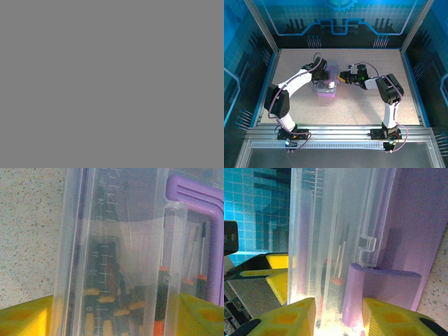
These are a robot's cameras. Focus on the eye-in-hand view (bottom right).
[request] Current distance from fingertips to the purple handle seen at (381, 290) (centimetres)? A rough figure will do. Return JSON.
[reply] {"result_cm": 3}
